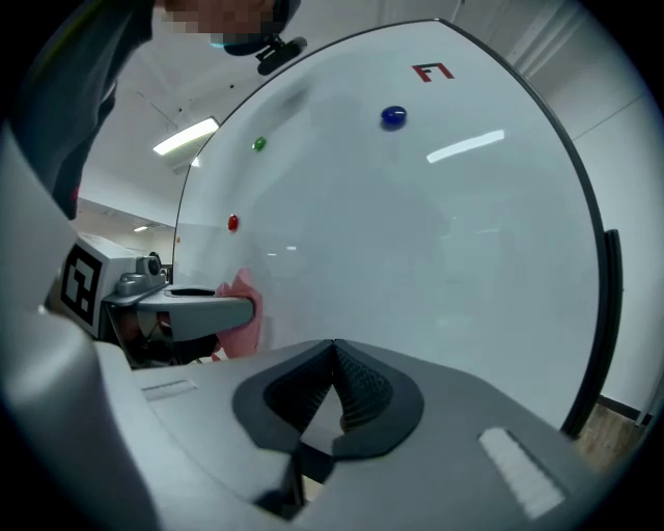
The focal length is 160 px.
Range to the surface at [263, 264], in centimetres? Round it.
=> roughly 24 centimetres
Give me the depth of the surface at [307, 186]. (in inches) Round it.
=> roughly 8 inches
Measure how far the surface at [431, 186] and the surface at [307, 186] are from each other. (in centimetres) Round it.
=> roughly 16 centimetres
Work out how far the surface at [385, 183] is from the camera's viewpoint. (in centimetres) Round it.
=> roughly 16 centimetres
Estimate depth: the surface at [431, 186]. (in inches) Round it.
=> roughly 5 inches
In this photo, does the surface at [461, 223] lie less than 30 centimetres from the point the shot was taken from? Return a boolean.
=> true
